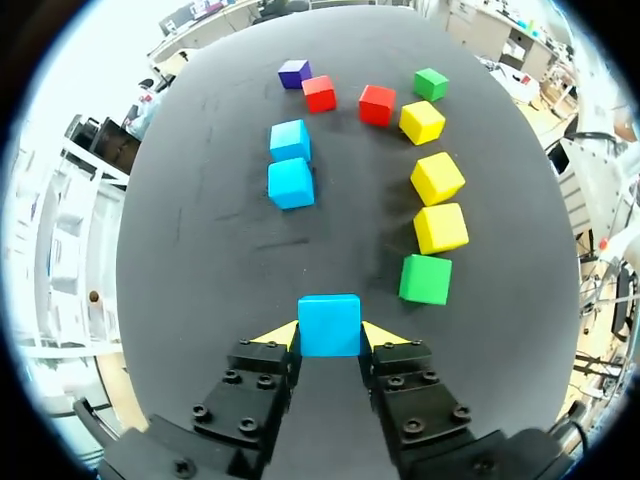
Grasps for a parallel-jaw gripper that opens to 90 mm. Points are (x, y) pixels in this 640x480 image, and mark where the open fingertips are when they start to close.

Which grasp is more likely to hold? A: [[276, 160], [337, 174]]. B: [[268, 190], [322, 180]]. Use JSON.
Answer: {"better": "B", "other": "slips"}

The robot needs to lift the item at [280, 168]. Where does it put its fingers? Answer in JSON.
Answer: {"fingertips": [[266, 194], [325, 183]]}

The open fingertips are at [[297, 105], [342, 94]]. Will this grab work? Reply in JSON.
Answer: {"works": true}

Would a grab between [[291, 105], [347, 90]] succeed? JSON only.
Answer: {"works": true}

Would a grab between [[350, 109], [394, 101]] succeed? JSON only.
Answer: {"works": true}

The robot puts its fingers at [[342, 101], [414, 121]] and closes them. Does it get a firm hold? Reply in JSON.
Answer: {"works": false, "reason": "blocked"}

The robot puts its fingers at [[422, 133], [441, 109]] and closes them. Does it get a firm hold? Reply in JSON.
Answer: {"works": false, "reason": "finger_hits_object"}

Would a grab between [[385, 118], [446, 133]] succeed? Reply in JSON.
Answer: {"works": false, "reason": "blocked"}

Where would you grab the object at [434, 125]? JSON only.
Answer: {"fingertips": [[398, 146], [446, 121]]}

